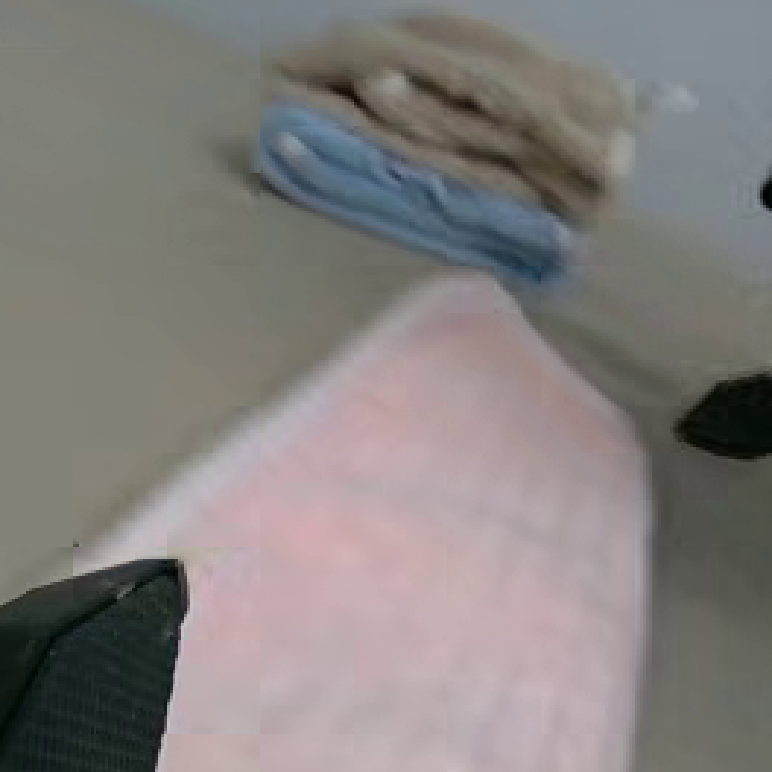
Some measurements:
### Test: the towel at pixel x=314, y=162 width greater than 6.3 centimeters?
no

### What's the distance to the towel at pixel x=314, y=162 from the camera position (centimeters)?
Somewhere near 48.3 centimeters.

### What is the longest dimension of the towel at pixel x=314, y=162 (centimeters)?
Maybe 14.0 centimeters.

